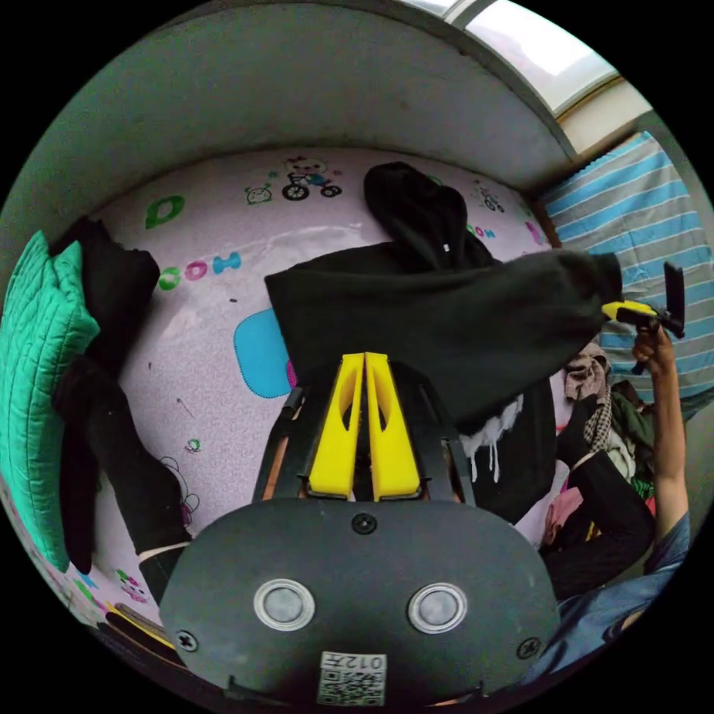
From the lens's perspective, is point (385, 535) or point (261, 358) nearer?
point (385, 535)

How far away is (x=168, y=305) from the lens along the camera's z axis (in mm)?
261

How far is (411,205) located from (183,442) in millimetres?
547

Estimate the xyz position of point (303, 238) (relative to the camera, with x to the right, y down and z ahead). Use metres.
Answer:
(-0.096, -0.210, 0.346)

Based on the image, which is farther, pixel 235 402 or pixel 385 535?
pixel 235 402

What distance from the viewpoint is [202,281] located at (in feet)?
0.931

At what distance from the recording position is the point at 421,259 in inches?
14.56

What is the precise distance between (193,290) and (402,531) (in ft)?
1.270

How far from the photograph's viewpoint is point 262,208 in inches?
13.09

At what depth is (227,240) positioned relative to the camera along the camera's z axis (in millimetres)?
305

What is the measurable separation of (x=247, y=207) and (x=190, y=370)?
12.19 inches

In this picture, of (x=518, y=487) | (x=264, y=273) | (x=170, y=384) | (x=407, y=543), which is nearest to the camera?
(x=407, y=543)

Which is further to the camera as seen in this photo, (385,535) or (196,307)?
(196,307)

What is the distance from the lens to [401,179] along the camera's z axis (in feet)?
1.017

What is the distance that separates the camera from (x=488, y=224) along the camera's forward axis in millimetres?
545

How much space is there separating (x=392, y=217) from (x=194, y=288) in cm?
36.8

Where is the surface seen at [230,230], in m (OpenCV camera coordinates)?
(-0.225, -0.225, 0.308)

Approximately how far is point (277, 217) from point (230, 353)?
0.260 m

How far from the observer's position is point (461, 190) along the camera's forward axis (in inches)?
21.26

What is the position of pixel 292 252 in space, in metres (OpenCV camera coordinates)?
(-0.110, -0.178, 0.336)

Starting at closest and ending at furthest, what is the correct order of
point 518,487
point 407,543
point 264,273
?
1. point 407,543
2. point 264,273
3. point 518,487

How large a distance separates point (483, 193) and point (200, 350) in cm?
98.1

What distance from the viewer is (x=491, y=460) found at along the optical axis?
379 millimetres
